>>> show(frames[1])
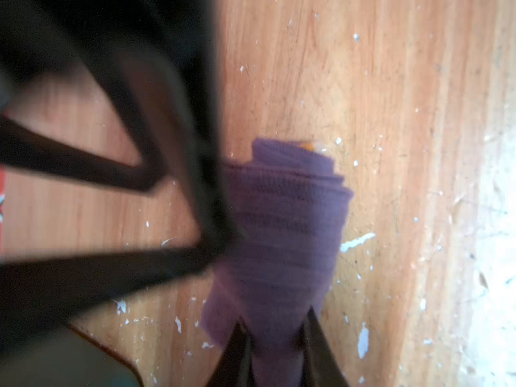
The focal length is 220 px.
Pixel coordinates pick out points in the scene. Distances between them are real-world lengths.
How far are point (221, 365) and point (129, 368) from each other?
roughly 205 mm
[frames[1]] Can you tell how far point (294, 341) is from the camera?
74 mm.
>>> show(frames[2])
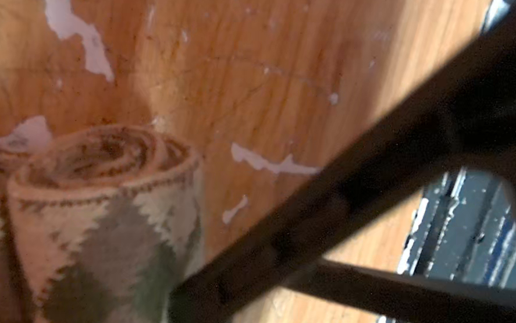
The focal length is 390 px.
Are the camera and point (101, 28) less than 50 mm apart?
No.
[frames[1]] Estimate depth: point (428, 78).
Approximately 94 mm.
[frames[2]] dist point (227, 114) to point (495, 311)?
About 74 mm, straight-line.
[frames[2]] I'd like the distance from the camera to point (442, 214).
It's about 186 mm away.
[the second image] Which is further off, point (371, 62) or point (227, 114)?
My answer is point (371, 62).
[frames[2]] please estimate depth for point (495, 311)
Looks like 101 mm.
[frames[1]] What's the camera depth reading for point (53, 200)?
Close to 293 mm.
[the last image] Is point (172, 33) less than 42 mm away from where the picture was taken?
No.
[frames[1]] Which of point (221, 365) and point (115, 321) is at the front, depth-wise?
Point (221, 365) is nearer the lens.
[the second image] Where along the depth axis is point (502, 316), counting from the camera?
Its depth is about 100 mm.
